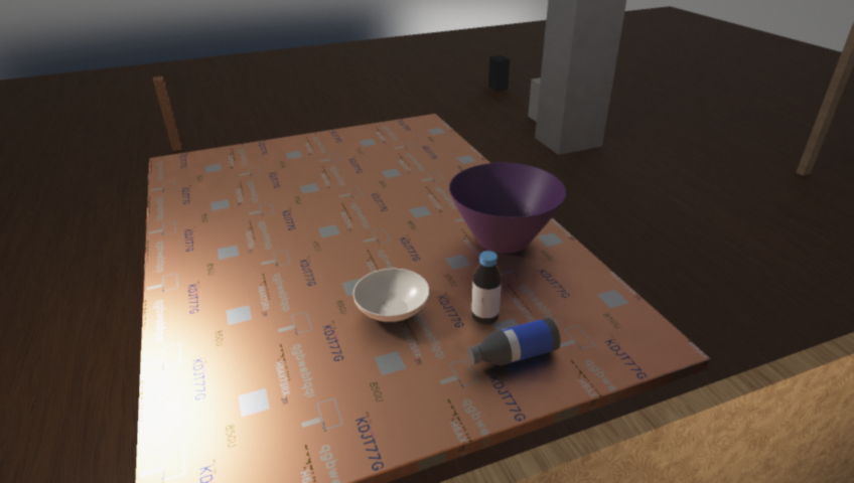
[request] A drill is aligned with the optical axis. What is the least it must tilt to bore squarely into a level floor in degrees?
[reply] 57
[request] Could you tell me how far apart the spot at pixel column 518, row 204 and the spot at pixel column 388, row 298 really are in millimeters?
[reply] 417
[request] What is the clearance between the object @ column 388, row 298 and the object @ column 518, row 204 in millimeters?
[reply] 170
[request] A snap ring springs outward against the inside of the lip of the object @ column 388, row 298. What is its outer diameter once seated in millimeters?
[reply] 141
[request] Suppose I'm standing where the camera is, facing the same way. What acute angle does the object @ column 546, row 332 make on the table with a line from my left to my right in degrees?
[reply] 20
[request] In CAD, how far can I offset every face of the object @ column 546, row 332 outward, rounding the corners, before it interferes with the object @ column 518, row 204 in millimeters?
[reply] 222
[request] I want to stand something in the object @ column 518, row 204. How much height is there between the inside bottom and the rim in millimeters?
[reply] 127
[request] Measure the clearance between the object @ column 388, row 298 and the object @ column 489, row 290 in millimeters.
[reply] 82
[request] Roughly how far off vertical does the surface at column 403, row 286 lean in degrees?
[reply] 50
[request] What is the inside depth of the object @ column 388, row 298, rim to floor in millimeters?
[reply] 44
